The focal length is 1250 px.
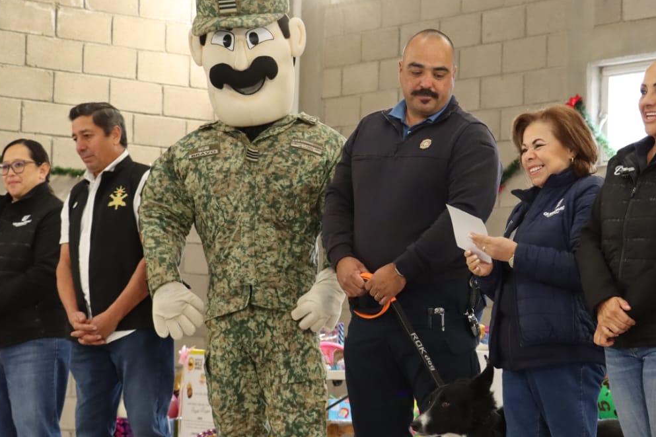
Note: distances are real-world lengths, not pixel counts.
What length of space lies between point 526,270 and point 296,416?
0.94 m

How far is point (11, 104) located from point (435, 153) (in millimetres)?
5138

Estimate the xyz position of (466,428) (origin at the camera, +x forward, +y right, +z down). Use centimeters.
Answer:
(357, 40, 60)

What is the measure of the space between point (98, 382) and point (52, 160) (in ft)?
13.8

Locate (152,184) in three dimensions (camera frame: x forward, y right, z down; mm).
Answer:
(4112, -567, -111)

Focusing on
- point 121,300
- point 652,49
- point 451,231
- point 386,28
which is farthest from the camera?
point 386,28

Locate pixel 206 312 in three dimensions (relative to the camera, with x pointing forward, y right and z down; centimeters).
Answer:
(396, -38, 30)

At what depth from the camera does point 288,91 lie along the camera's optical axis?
412 centimetres

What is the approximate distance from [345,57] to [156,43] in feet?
4.29

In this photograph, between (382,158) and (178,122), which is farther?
(178,122)

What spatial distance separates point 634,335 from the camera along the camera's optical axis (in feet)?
9.60

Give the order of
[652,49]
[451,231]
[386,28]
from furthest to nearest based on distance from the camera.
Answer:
1. [386,28]
2. [652,49]
3. [451,231]

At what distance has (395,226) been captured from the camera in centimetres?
365

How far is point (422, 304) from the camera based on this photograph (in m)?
3.61

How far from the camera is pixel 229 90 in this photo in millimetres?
4087

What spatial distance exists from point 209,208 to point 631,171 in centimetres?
146

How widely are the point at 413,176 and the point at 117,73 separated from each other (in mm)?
5227

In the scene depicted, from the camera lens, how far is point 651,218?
9.73 feet

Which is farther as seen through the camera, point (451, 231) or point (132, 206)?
point (132, 206)

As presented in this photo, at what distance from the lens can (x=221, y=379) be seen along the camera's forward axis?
12.7ft

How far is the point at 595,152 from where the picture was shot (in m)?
3.47

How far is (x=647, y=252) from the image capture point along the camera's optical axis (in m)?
2.95

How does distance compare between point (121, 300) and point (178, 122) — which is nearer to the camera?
point (121, 300)
